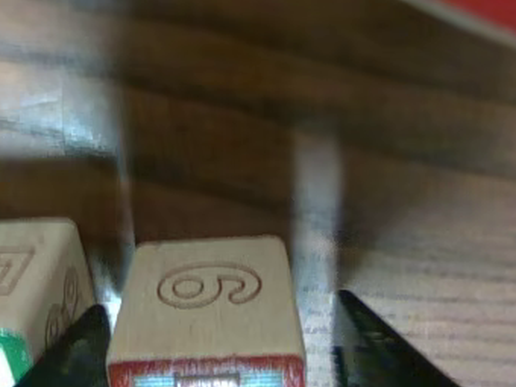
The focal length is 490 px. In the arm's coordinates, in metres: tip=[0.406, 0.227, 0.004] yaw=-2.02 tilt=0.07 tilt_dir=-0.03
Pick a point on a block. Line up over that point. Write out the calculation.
Block: at (205, 358)
Going straight down, the gripper lands at: (208, 342)
Offset right in the picture ≈ 0.000 m
Offset up in the picture ≈ 0.013 m (as if seen from straight overhead; perspective puts the point's pixel below the landing spot)
Picture right, in the arm's axes = (cos(yaw), sin(yaw)) = (cos(-2.02), sin(-2.02)) = (-0.434, -0.901)
Picture up, in the arm's axes = (-sin(yaw), cos(yaw)) = (0.901, -0.434)
Move = offset right * picture right + offset up * picture up = 0.000 * (-0.434, -0.901) + 0.013 * (0.901, -0.434) = (0.012, -0.006) m
New position = tip + move = (0.406, 0.227) + (0.012, -0.006) = (0.418, 0.221) m
Length of the move = sqrt(0.012^2 + (-0.006)^2) = 0.013 m
Lined up to begin with (within 0.02 m)? 0.013 < 0.02, so yes
